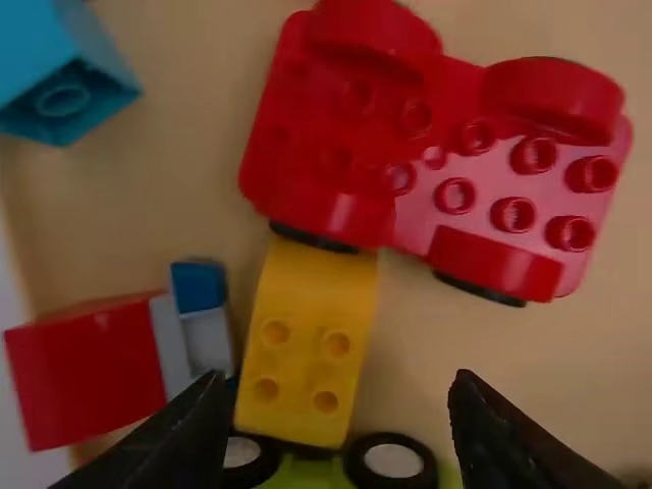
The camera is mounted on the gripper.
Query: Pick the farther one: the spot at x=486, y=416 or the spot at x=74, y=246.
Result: The spot at x=74, y=246.
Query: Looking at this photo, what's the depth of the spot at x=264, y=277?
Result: About 111 millimetres.
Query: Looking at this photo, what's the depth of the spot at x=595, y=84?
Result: About 91 millimetres.
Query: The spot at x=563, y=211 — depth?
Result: About 104 millimetres.
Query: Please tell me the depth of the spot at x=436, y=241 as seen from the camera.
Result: About 104 millimetres.
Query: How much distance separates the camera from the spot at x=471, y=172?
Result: About 103 millimetres.
